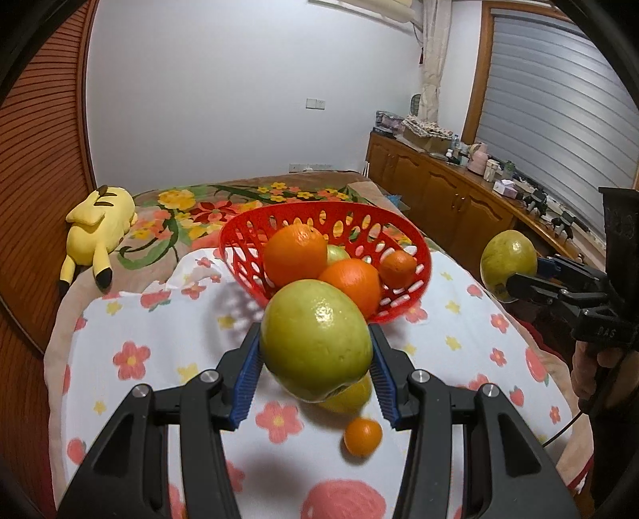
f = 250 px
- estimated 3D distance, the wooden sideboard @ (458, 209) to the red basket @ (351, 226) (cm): 133.6
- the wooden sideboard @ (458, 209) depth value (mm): 1358
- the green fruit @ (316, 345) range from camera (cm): 8.2
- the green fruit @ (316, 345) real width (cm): 4.3
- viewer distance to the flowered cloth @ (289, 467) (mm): 162
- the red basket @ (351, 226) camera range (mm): 369
